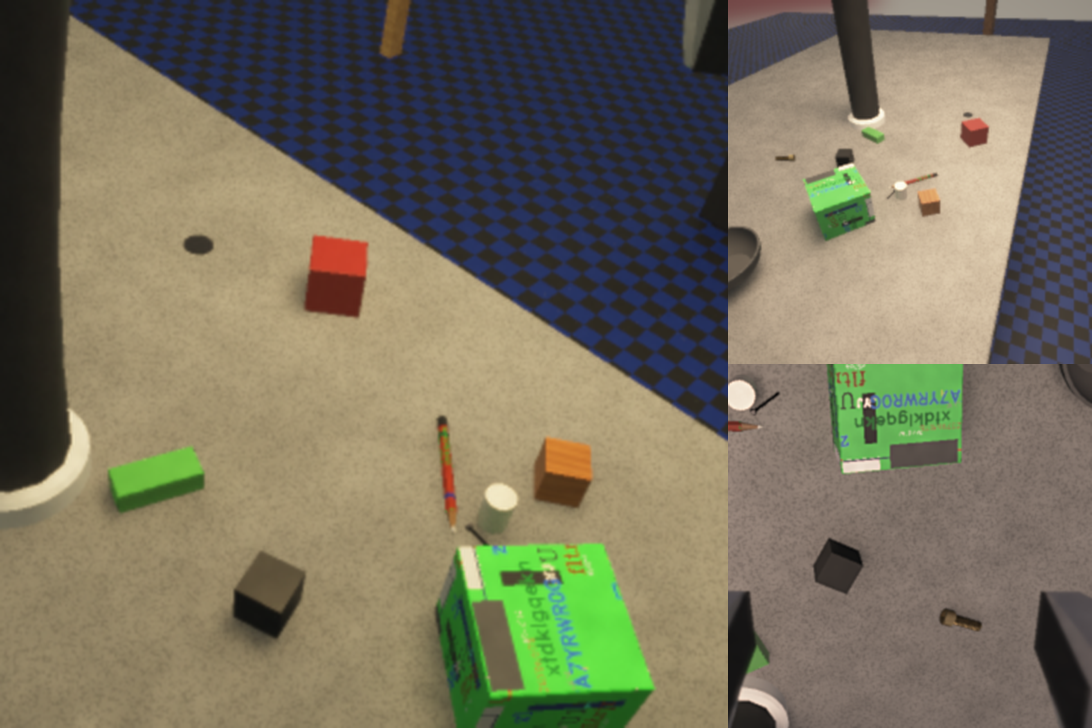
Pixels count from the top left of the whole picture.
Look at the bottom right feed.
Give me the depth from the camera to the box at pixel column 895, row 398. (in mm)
364
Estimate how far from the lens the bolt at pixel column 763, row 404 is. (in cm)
40.7
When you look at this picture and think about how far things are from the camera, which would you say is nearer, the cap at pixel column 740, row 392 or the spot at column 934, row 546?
cap at pixel column 740, row 392
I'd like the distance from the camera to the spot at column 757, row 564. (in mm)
465
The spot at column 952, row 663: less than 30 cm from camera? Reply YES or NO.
NO
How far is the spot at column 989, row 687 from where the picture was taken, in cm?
57.8
